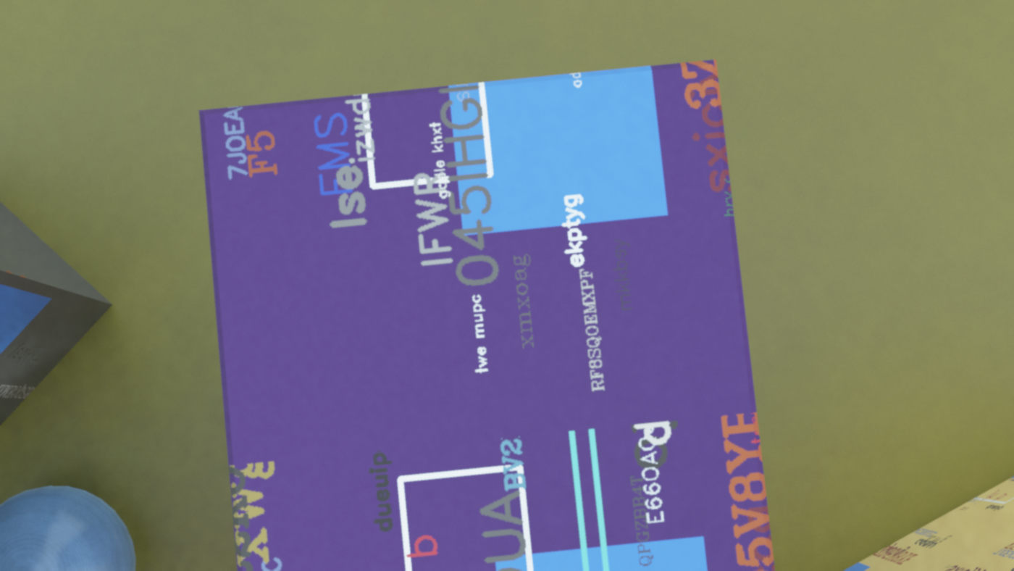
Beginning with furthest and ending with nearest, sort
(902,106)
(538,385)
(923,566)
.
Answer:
(902,106), (923,566), (538,385)

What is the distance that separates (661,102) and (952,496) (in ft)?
0.694

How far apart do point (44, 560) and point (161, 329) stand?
6.8 cm

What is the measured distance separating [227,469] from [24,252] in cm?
7.5

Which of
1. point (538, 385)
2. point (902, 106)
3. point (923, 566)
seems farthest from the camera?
point (902, 106)

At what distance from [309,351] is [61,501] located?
0.173m

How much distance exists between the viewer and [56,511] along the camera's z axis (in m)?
0.345

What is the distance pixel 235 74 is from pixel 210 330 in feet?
0.214

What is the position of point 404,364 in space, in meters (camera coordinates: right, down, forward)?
(-0.013, 0.010, 0.199)

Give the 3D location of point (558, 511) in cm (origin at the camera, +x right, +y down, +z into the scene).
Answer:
(0.7, 2.9, 19.7)

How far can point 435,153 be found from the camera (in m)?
0.201

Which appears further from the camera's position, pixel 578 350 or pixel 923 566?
pixel 923 566

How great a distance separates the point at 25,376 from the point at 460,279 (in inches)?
7.81

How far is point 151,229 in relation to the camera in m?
0.383

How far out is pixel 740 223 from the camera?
0.384 metres

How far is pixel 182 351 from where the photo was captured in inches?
14.98

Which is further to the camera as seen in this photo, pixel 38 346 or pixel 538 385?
pixel 38 346

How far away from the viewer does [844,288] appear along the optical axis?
1.254ft

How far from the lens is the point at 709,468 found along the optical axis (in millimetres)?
198

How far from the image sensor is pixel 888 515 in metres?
0.377

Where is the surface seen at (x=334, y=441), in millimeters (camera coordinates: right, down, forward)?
(-22, 20, 198)

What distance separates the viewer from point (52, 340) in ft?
1.183
